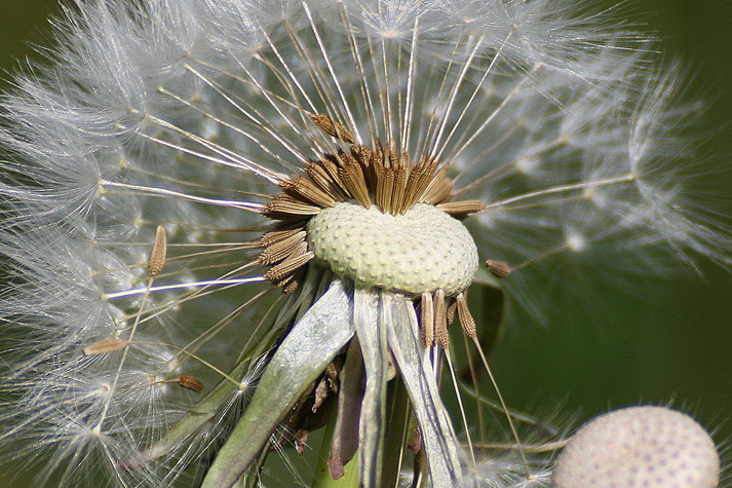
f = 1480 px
What's the z-distance of the spiky textured dome seen at (x=634, y=480) from the camera, in millimetres? Return JSON.
Answer: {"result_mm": 76}
More than 50 millimeters between the camera and the cluster of brown seeds? Return JSON.
Answer: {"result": true}
What's the camera depth reading for the surface at (x=575, y=63), in millimetres? Return JSON.
Answer: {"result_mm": 104}
